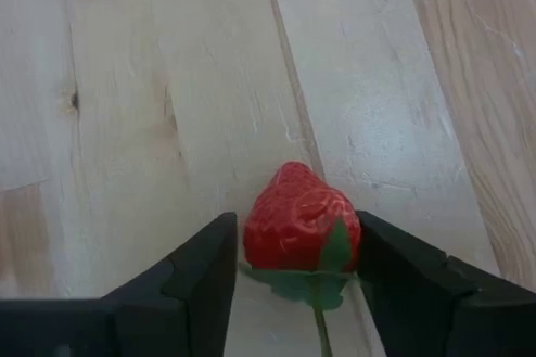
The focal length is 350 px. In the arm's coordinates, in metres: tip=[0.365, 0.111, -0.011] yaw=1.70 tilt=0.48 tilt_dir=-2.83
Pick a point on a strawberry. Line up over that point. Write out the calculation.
Strawberry: at (295, 225)
Where the gripper would land: (296, 223)
Error right in the image: about 0.000 m
Error up in the image: about 0.002 m
Image right, in the arm's axes = (cos(yaw), sin(yaw)) = (cos(1.70), sin(1.70)) = (-0.129, 0.992)
Image up, in the arm's axes = (-sin(yaw), cos(yaw)) = (-0.992, -0.129)
Move = error right * image right + error up * image up = 0.000 * (-0.129, 0.992) + 0.002 * (-0.992, -0.129) = (-0.002, 0.000) m
New position = tip + move = (0.365, 0.111) + (-0.002, 0.000) = (0.363, 0.111) m
Length of the move = sqrt((-0.002)^2 + 0.000^2) = 0.002 m
Already lined up (within 0.02 m)? 0.002 < 0.02, so yes
